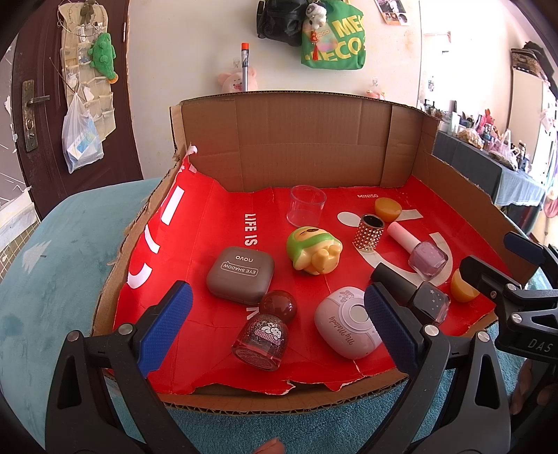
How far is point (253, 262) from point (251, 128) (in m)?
0.168

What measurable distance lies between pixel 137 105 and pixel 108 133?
0.950 feet

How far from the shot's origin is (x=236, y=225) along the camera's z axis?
23.5cm

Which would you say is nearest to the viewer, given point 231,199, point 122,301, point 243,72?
point 122,301

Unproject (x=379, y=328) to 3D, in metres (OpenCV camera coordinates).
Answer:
(0.049, 0.050, 0.085)

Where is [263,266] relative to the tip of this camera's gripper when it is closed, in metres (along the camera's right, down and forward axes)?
(-0.010, -0.001, 0.034)

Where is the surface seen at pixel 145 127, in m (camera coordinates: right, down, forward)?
(-0.777, -0.562, 1.010)

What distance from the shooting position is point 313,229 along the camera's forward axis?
0.571ft

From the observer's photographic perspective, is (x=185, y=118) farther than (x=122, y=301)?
Yes

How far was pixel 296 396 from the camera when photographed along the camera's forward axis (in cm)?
8.8

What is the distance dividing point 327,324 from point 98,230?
309 millimetres

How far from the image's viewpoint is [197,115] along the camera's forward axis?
22.7 cm

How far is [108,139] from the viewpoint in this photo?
780 mm

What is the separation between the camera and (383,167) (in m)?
0.294

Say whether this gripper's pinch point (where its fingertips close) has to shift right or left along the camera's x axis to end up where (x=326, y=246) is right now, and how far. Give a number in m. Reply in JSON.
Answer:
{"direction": "right", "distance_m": 0.038}

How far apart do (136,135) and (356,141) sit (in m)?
1.295

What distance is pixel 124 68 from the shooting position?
0.733 meters

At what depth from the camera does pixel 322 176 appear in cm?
29.6

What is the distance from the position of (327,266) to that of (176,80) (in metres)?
1.214

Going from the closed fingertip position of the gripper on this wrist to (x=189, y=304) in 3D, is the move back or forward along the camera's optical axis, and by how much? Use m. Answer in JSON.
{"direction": "back", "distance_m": 0.028}

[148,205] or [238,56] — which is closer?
[148,205]

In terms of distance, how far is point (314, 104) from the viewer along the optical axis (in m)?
0.235

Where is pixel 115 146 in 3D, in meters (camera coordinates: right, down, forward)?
(-0.854, -0.404, 0.852)

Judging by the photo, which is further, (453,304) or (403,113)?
(403,113)

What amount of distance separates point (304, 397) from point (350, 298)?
0.236ft

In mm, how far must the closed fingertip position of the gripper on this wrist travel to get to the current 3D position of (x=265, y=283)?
27

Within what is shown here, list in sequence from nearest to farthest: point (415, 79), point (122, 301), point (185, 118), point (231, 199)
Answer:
point (122, 301), point (185, 118), point (231, 199), point (415, 79)
